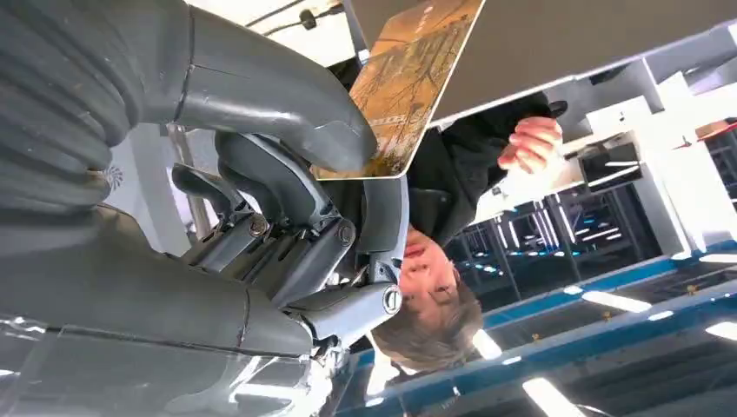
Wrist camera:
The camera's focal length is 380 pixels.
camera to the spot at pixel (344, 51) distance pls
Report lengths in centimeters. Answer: 62.4 cm
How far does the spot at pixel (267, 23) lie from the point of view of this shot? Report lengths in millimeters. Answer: 489 mm
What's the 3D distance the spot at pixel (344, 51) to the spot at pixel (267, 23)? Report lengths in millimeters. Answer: 165 mm
